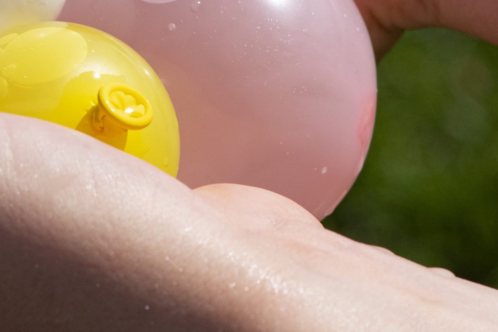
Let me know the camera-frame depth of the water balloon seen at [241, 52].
approximately 11.9 inches

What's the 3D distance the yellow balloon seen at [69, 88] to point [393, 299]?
approximately 2.9 inches

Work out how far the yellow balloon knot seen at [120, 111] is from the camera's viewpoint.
approximately 10.5 inches

